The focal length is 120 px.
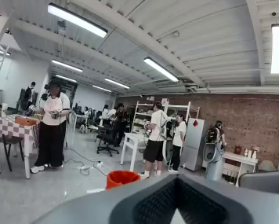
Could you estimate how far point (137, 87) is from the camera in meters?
5.678

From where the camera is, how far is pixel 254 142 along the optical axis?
1998mm

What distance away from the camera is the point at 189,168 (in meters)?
2.778

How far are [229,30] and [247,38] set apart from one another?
1.228 feet

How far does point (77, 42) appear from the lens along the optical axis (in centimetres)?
307.9

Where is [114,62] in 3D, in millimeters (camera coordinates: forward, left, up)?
(3808, 840, 1578)

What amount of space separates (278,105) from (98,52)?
17.213 ft

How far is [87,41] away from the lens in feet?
10.048

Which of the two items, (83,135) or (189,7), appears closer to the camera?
(189,7)

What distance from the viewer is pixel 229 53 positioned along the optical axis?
1.801 meters

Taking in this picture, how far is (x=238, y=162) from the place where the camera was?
84.53 inches

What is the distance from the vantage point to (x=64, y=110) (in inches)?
75.20

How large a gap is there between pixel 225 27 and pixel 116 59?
320.1 centimetres

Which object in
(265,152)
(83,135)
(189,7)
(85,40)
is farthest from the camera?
(83,135)

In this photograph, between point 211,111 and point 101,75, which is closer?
point 211,111

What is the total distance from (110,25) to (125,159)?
3114 mm

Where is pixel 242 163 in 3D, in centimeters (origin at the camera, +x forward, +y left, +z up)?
(180.9, -219.4, -115.4)
